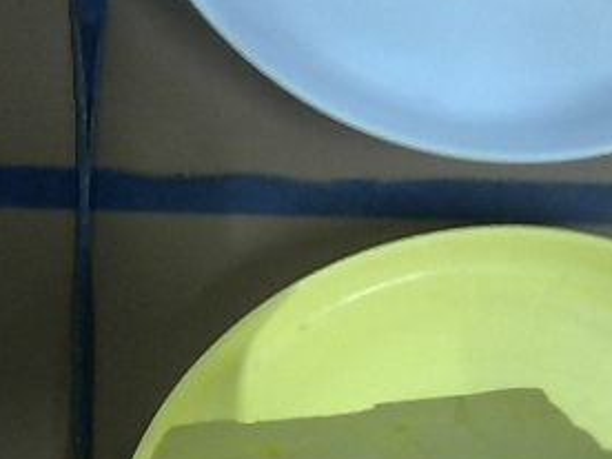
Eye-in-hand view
Operator: Can you tell how far the spot at column 442, row 76 is from the camera?
Robot: About 250mm.
Operator: From this vantage point, how far off is the spot at column 278, row 151?
Robot: About 248mm.
Operator: Work out how far the spot at column 278, row 151 is from the spot at column 446, row 3.
Robot: About 53mm.
